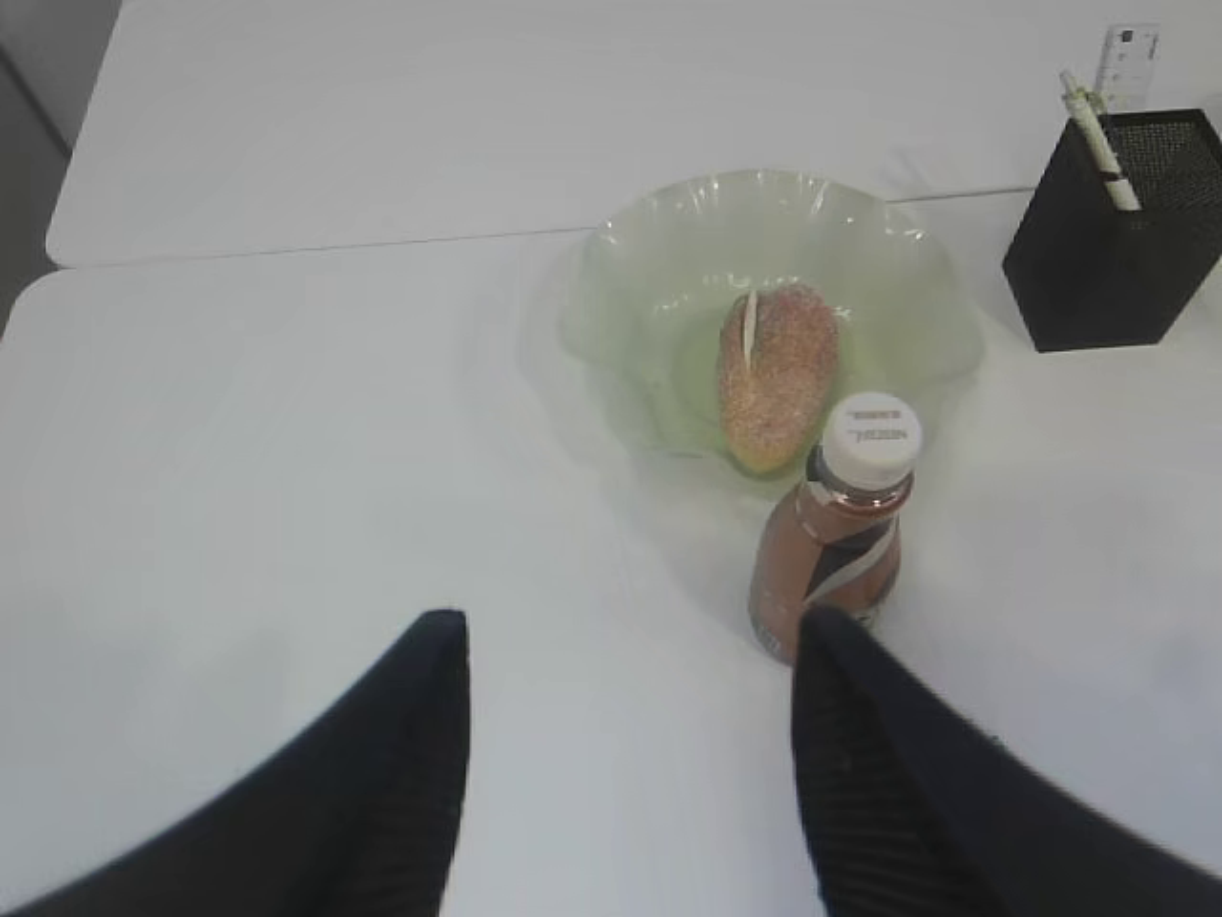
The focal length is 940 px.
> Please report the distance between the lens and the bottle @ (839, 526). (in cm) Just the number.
34.3
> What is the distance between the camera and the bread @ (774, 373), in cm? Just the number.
46.5
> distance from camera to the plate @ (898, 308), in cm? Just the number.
52.9
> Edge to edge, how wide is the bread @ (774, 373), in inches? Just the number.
2.5
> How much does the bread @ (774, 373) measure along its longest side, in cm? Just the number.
10.1
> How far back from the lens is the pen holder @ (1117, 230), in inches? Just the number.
18.3
